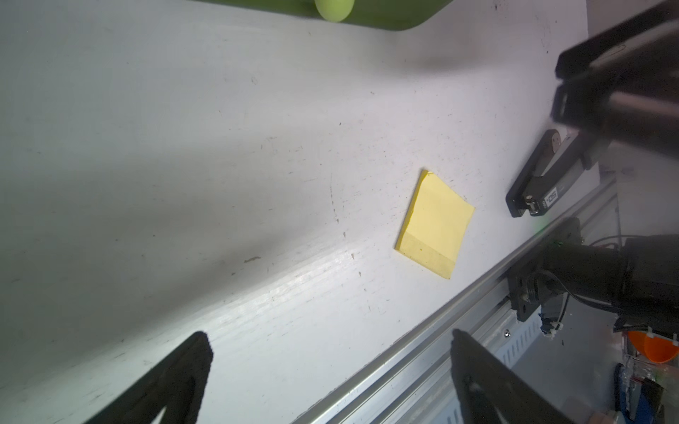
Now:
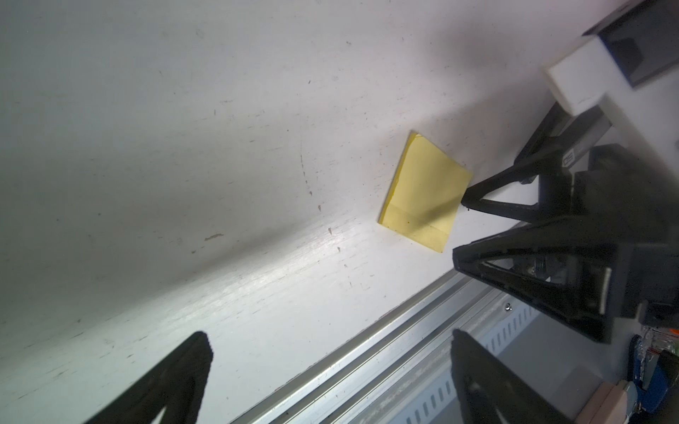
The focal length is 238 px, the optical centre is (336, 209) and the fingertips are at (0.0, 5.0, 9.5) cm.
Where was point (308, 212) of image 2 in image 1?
[334, 238]
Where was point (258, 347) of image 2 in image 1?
[284, 371]
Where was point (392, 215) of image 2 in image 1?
[407, 242]
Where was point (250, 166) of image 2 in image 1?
[288, 195]
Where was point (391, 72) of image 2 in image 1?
[405, 118]
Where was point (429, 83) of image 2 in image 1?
[436, 127]
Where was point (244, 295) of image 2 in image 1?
[275, 317]
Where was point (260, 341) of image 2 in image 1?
[286, 365]
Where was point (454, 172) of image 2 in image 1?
[459, 206]
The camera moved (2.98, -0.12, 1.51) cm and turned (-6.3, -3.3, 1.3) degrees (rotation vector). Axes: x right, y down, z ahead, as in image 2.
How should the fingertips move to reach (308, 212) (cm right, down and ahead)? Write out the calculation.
In image 1: (334, 238)
Lens distortion: small
Without the rotation = (334, 238) rotated by (6.3, 3.3, -1.3) degrees = (348, 212)
Shift in x = 348 - 308 = 40 px
Pixels from centre = 348 - 336 = 12 px
Depth = (focal length * move right - pixels from centre * move ahead) / shift = (238 * 2.98 - 12 * 1.51) / 40 = (709.24 - 18.12) / 40 = 691.12 / 40 = 17.3 cm
Right of the camera = (x - centre x) * depth / focal length = (308 - 336) * 17.3 / 238 = -2.0 cm
Down from the camera = (y - centre y) * depth / focal length = (212 - 209) * 17.3 / 238 = 0.2 cm
Offset = (right, down, depth) - fingertips = (-2.0, 0.2, 17.3) - (0.0, 5.0, 9.5) = (-2.0, -4.8, 7.8) cm
Would closing now pinch that exact spot? no
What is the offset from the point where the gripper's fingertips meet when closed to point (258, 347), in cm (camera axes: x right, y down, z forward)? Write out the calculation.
In image 1: (284, 371)
Lens distortion: small
Without the rotation = (284, 371) rotated by (6.3, 3.3, -1.3) degrees = (304, 335)
Shift in x = 304 - 258 = 46 px
Pixels from centre = 304 - 336 = -32 px
Depth = (focal length * move right - pixels from centre * move ahead) / shift = (238 * 2.98 - (-32) * 1.51) / 46 = (709.24 - (-48.32)) / 46 = 757.56 / 46 = 16.5 cm
Right of the camera: about -5.4 cm
Down from the camera: about 9.0 cm
Offset = (right, down, depth) - fingertips = (-5.4, 9.0, 16.5) - (0.0, 5.0, 9.5) = (-5.4, 4.0, 7.0) cm
Would closing now pinch that exact spot? no
